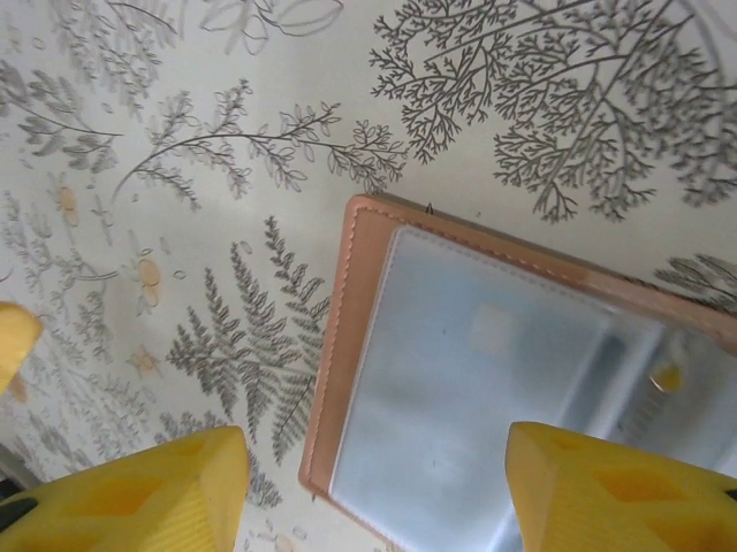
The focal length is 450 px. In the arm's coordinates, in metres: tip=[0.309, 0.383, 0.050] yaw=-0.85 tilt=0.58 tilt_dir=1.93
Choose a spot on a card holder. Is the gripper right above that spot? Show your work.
Card holder: at (484, 368)
Where the gripper would land: (430, 393)
Offset right in the picture ≈ 0.013 m
Offset up in the picture ≈ 0.011 m
Picture right, in the arm's axes = (cos(yaw), sin(yaw)) = (cos(-0.85), sin(-0.85)) = (0.660, -0.751)
Picture up, in the arm's axes = (-sin(yaw), cos(yaw)) = (0.751, 0.660)
Move = offset right × picture right + offset up × picture up = 0.013 × (0.660, -0.751) + 0.011 × (0.751, 0.660) = (0.017, -0.003) m
Goal = tip + move = (0.309, 0.383) + (0.017, -0.003) = (0.326, 0.380) m
Distance to move = √(0.017² + (-0.003)²) = 0.017 m
Lined up (within 0.02 m)? 0.017 < 0.02, so yes
